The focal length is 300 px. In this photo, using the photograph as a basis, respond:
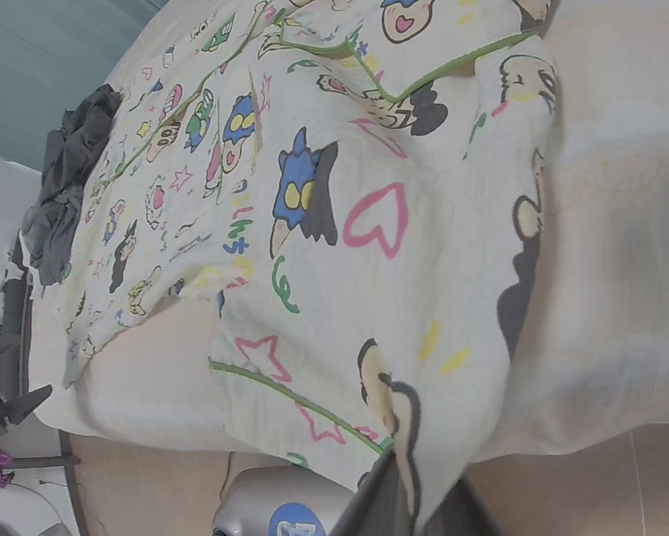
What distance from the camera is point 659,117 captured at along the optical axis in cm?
5.9

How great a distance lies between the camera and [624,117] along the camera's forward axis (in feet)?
0.218

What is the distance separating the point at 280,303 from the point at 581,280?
10.3 cm

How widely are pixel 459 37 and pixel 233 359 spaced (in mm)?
161

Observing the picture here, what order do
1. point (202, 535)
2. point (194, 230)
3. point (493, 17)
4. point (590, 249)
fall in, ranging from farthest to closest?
point (202, 535), point (194, 230), point (493, 17), point (590, 249)

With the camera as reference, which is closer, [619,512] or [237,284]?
[237,284]

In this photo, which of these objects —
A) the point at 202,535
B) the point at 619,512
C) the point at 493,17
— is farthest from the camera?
the point at 202,535

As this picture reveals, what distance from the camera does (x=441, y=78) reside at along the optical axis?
0.358ft

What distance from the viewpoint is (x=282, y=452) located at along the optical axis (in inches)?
4.60

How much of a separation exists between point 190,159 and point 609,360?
272mm

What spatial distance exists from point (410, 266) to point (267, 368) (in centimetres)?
7.3

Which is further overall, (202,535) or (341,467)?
(202,535)

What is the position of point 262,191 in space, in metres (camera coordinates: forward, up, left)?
(0.131, 0.033, 0.032)

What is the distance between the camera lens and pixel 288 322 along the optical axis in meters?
0.112

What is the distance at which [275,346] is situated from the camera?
0.115m

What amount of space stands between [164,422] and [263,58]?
249 millimetres

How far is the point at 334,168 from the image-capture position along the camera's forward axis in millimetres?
90

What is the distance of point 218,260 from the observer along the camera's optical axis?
0.144 m

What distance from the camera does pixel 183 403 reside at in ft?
0.578

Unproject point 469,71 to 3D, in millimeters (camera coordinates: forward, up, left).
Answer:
(102, 81, -50)

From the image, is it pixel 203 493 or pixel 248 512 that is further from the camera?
pixel 203 493

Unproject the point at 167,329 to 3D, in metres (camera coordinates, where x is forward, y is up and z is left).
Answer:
(0.182, -0.036, 0.106)

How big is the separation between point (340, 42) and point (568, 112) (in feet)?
0.411
